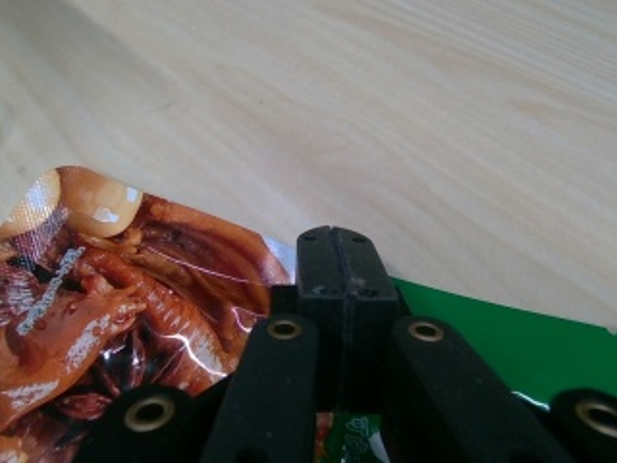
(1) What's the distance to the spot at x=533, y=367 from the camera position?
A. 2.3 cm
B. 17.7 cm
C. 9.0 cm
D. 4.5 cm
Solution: C. 9.0 cm
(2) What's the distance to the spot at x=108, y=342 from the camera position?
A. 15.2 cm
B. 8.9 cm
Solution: B. 8.9 cm
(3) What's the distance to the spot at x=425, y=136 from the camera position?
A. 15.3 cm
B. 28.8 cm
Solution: A. 15.3 cm
